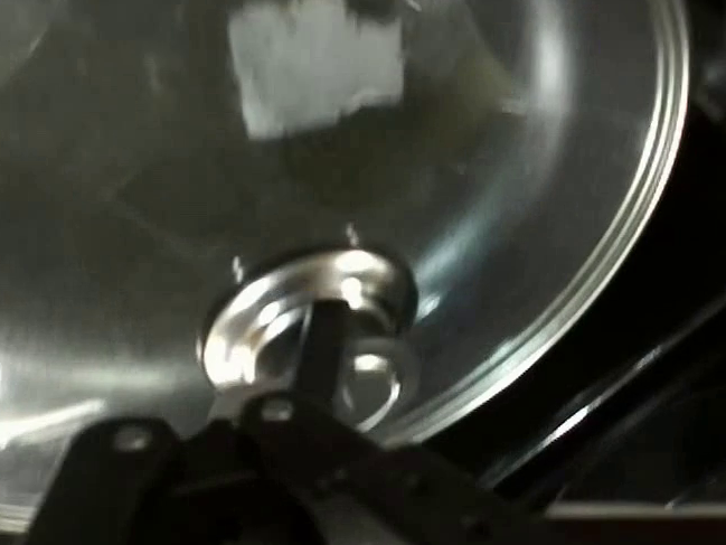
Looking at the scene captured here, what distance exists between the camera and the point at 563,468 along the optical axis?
0.36 meters

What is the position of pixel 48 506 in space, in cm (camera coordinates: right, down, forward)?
(-3.6, 2.7, 9.9)

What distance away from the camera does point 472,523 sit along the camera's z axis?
0.09 m

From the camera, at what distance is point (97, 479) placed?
0.10 m

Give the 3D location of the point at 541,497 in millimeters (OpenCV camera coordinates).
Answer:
(82, 102, 371)

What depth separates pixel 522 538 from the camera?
8.3cm

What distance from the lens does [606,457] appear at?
0.35 meters

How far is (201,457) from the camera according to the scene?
115mm

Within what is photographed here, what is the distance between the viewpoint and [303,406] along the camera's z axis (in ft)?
0.39

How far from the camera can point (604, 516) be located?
0.317 feet

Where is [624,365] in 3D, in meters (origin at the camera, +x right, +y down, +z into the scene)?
(0.112, 0.040, 0.345)

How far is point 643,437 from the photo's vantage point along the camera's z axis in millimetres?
346
